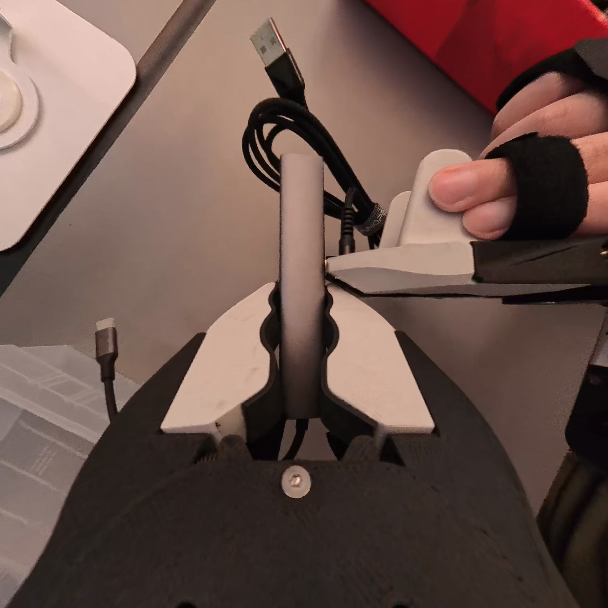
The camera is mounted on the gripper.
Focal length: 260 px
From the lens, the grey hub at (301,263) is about 11.2 cm away.
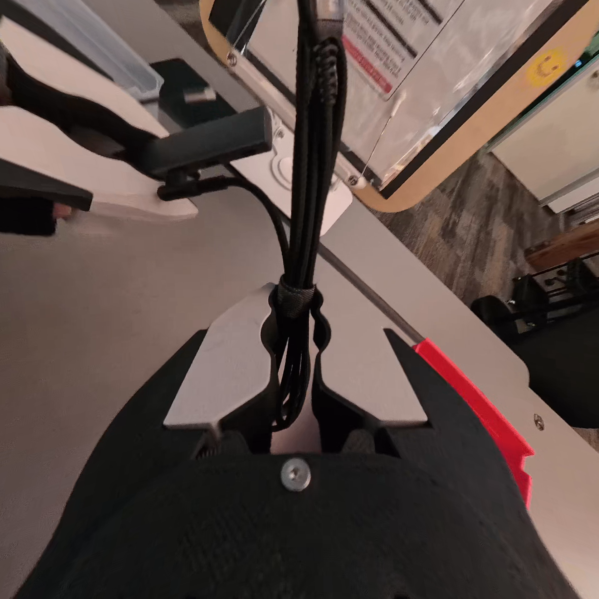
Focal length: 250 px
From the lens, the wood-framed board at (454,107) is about 25.3 cm away.
